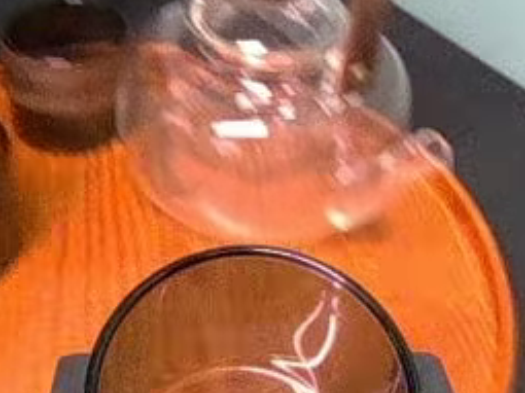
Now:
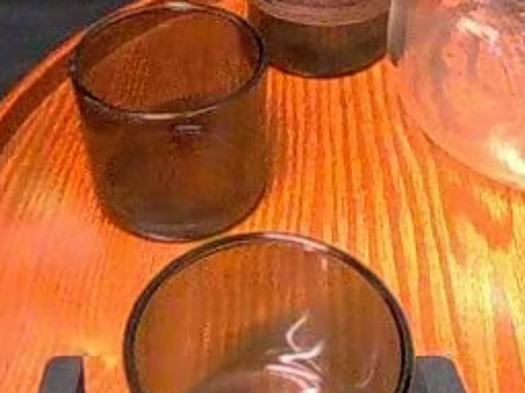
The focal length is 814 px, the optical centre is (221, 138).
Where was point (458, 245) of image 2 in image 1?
hidden
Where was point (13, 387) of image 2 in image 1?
out of view
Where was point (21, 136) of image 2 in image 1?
out of view
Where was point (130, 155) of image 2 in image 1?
out of view
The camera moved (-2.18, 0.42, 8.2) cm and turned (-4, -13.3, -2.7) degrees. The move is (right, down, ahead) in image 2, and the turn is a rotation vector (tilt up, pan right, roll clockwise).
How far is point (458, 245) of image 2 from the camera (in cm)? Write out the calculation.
In image 1: hidden, so can't triangulate
Estimated depth ≈ 28.0 cm
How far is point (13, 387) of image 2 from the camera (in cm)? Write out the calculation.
In image 1: out of view, so can't triangulate
Estimated depth ≈ 24.4 cm
